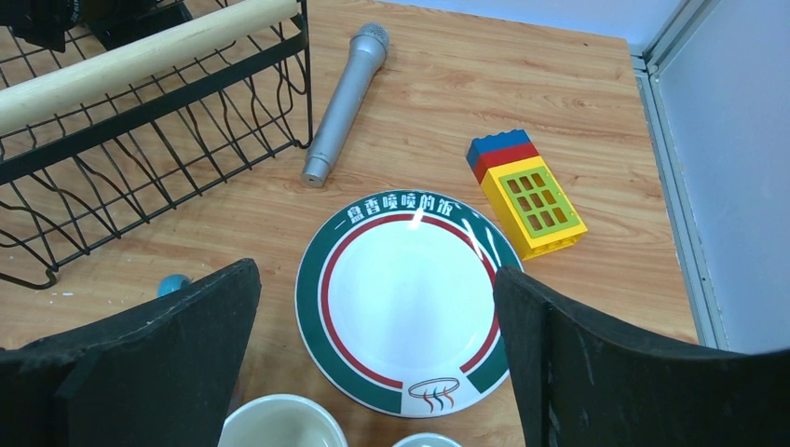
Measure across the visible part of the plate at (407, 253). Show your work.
True size ~ 19.7 cm
Opposite edges: (391, 414), (418, 191)
Size in pixels = sqrt((418 - 391)**2 + (414 - 191)**2) = 225 px
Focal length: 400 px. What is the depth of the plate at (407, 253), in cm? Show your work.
Depth = focal length * true size / size in pixels = 400 * 19.7 / 225 = 35.0 cm
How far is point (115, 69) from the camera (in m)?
0.219
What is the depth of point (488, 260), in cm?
37.0
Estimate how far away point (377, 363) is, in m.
0.324
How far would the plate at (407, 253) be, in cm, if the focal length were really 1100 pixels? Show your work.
Depth = focal length * true size / size in pixels = 1100 * 19.7 / 225 = 96.3 cm
